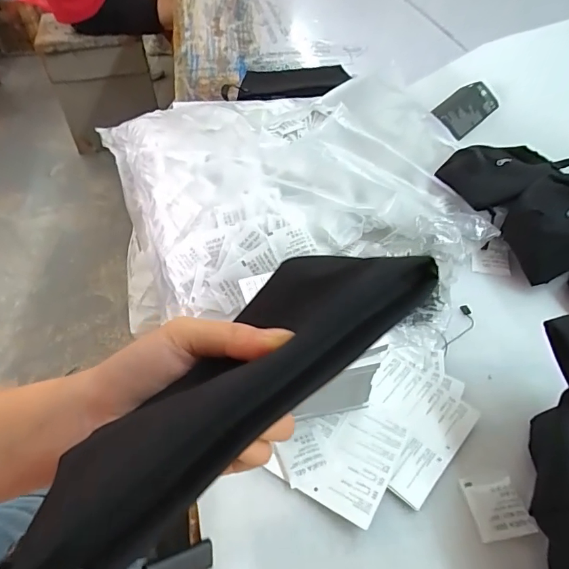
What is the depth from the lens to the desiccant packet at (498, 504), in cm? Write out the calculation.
Opposite edges: (484, 474), (510, 539)
Actual size across the line of sight ≈ 5.0 cm
Size in pixels = √((510 - 484)² + (539 - 474)²) = 70 px
Focal length ≈ 430 px
Distance from the camera = focal length × actual size / size in pixels = 430 × 5.0 / 70 = 30.7 cm
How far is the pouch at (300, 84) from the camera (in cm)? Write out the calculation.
Opposite edges: (239, 87), (349, 79)
Actual size across the line of sight ≈ 17.8 cm
Size in pixels = √((349 - 239)² + (87 - 79)²) = 110 px
Distance from the camera = focal length × actual size / size in pixels = 430 × 17.8 / 110 = 69.6 cm
